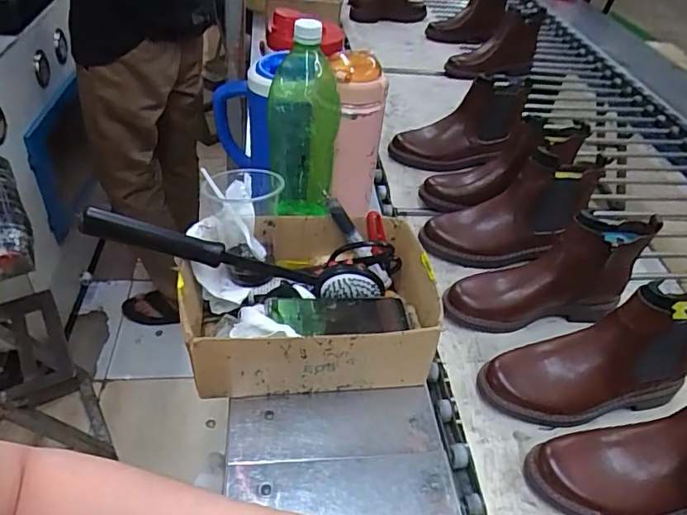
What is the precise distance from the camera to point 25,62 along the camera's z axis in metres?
1.21

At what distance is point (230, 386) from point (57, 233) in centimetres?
100.6

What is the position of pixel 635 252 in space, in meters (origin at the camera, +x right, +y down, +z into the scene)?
(0.389, -0.007, 0.707)

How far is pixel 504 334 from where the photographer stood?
0.75m

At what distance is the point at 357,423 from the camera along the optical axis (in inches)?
23.24

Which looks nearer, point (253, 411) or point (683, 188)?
point (253, 411)

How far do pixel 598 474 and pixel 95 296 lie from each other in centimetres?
144.3

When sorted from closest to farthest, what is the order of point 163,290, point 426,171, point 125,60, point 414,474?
point 414,474
point 426,171
point 125,60
point 163,290

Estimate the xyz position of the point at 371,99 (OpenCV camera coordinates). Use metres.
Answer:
(0.036, -0.198, 0.663)

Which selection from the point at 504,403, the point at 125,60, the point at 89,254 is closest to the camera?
the point at 504,403

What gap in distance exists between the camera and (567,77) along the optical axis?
1.51 meters

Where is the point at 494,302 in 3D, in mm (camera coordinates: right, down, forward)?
(208, 62, 732)

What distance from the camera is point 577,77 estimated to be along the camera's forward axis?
153.5 cm

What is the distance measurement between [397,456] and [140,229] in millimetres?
368

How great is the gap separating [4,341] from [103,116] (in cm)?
55.7

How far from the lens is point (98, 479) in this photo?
0.31 meters

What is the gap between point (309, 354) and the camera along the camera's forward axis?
0.55m

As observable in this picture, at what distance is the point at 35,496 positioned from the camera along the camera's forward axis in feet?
0.99

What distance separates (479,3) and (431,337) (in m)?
1.36

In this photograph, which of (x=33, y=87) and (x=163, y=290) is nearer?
(x=33, y=87)

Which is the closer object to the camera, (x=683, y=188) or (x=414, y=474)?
(x=414, y=474)

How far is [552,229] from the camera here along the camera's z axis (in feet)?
2.68

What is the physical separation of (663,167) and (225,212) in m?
0.99
